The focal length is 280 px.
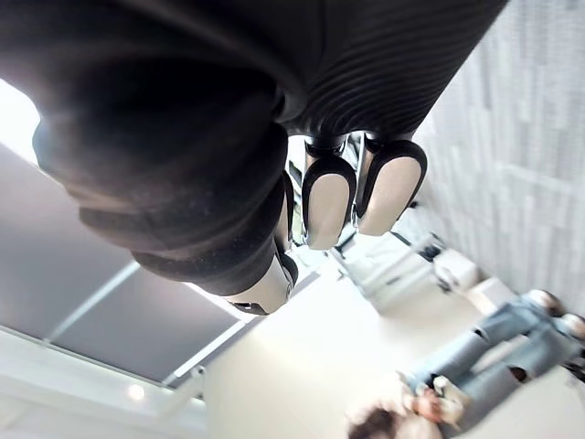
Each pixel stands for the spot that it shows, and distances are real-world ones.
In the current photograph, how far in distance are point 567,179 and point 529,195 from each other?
189 mm

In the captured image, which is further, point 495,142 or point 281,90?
point 495,142

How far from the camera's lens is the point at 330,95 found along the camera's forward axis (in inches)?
2.55

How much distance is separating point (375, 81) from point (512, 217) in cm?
154.7

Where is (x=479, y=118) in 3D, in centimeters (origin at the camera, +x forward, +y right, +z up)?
(104.4, 73.7, 43.0)

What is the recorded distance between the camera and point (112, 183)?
0.04 meters

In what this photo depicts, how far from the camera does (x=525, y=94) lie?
0.82 metres

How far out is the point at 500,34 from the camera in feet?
2.53

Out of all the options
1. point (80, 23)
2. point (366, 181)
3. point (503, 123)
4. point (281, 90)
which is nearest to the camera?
point (80, 23)

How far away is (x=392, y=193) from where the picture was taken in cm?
9.9

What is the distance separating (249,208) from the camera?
0.06m

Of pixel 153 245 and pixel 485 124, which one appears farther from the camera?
pixel 485 124

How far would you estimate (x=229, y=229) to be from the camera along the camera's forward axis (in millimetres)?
61

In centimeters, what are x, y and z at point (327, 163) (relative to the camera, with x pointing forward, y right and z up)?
(9.3, 1.4, 2.3)

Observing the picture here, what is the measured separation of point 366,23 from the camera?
43mm

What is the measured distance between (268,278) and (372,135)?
0.186ft

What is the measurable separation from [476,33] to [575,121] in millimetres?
1054
